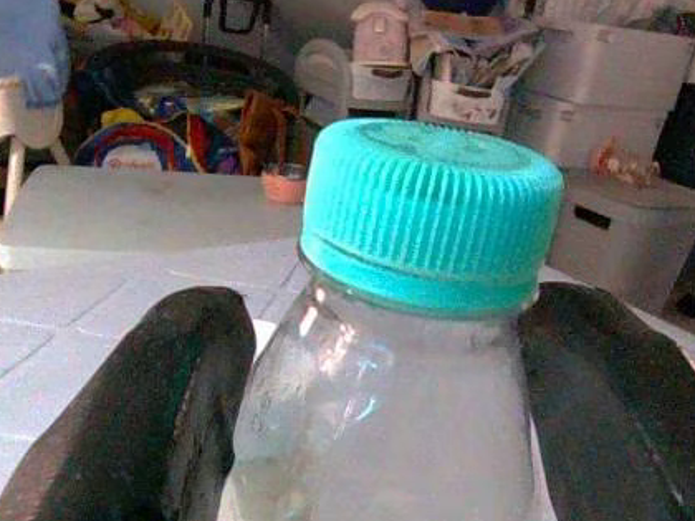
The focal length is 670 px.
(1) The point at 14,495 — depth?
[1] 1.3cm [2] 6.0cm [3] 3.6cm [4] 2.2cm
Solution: [2]
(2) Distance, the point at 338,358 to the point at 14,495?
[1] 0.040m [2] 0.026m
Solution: [1]
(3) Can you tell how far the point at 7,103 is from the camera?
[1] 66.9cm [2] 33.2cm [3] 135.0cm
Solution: [3]
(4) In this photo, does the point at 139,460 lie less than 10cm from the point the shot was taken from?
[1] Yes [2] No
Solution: [1]
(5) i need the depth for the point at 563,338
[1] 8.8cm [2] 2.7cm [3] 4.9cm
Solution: [1]
